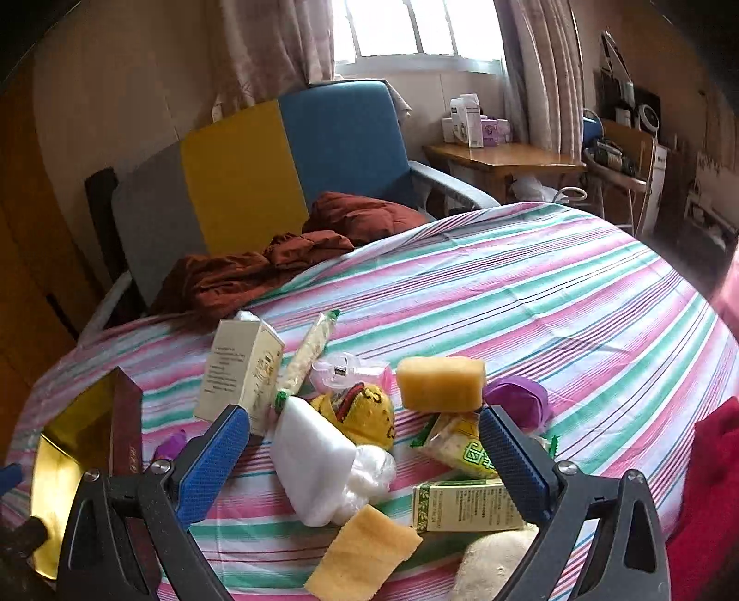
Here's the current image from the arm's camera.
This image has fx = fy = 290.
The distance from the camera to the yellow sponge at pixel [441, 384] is 19.8 centimetres.
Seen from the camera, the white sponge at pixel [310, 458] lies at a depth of 15.5 centimetres.
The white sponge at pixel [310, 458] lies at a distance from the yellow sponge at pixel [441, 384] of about 10.5 centimetres.
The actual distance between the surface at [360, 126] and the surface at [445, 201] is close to 60.5 centimetres.
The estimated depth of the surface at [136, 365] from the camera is 35.7 centimetres.
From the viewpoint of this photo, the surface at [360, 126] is 78.8 centimetres away.
